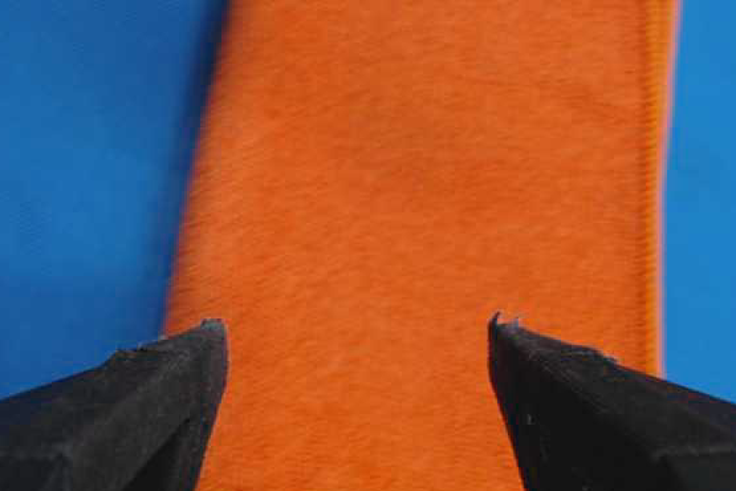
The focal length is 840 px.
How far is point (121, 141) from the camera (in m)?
0.219
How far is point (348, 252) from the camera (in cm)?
22.7
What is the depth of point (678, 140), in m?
0.275
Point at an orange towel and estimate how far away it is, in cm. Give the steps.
Location: (421, 166)
Edges: (176, 265), (656, 285)
Size in pixels = sqrt((656 - 176)**2 + (285 - 265)**2) = 480 px
Physical size ~ 14.0 cm
Distance = focal length * physical size / size in pixels = 840 * 14.0 / 480 = 24.5 cm
